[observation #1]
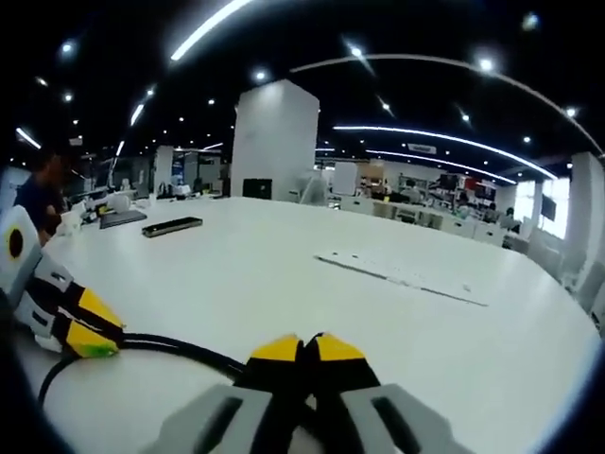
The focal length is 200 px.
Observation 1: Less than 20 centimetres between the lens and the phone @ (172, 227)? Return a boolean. false
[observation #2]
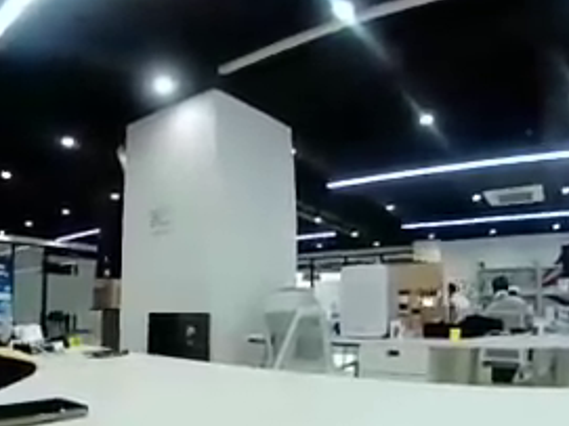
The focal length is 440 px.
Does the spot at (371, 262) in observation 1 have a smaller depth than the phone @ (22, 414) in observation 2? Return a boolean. true
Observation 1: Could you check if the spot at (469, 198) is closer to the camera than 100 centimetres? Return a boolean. false
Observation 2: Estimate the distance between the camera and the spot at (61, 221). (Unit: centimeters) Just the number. 467
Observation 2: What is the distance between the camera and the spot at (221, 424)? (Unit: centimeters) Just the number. 54
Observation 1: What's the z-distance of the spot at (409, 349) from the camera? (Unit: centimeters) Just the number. 14
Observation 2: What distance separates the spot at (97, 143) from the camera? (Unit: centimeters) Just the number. 414
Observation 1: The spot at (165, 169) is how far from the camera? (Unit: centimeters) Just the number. 489
